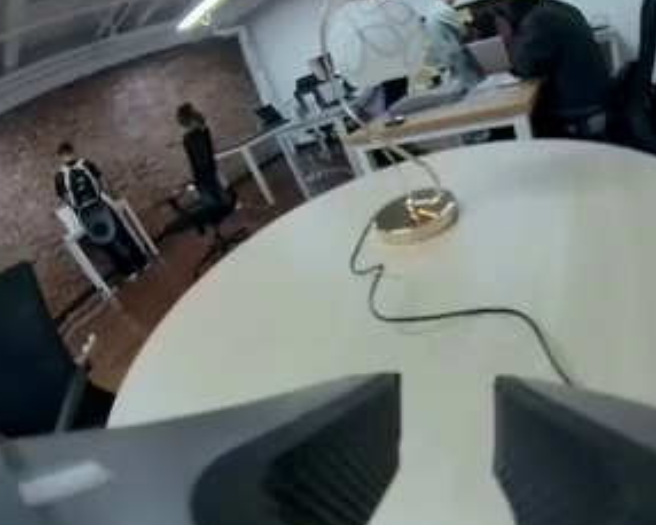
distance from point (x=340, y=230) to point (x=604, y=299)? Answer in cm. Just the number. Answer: 49.0
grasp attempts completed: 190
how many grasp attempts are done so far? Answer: 190 grasp attempts have been completed.
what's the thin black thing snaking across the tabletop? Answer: A cable
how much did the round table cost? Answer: Can't tell the table's price from a photo.
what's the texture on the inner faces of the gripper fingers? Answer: Ridged, with parallel grooves
